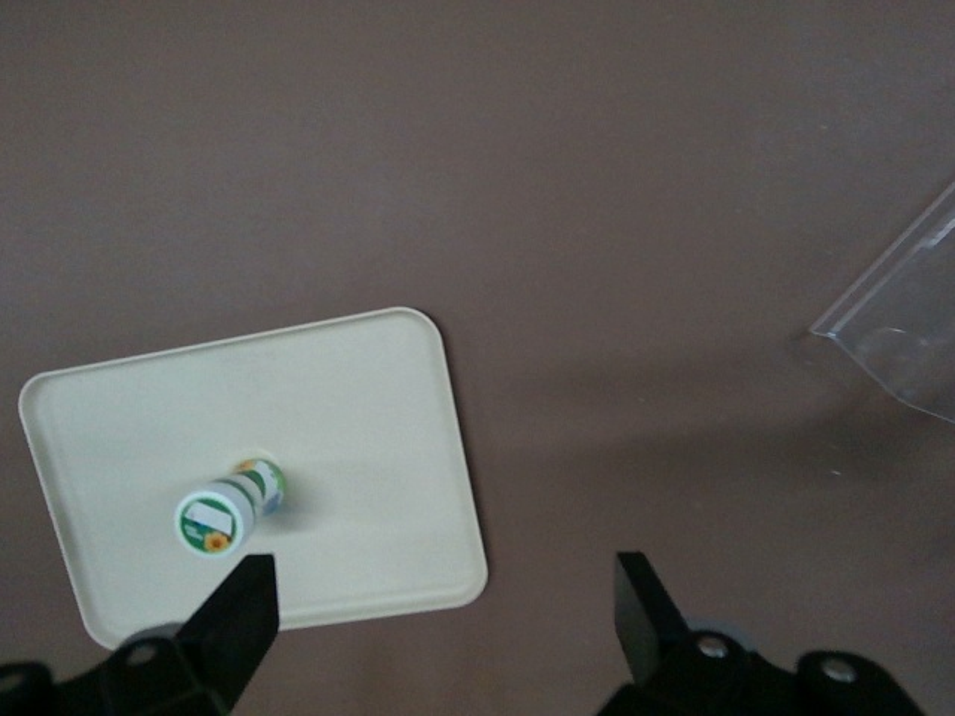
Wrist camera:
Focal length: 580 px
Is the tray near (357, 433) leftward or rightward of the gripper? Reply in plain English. Left.
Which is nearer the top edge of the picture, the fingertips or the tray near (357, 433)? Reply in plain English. The tray near (357, 433) is closer to the top edge than the fingertips.
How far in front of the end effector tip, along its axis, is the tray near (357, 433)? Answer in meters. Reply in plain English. 0.338 meters forward.
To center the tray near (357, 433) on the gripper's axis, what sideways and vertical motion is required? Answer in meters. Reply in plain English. Go 0.102 meters left and 0.055 meters down.
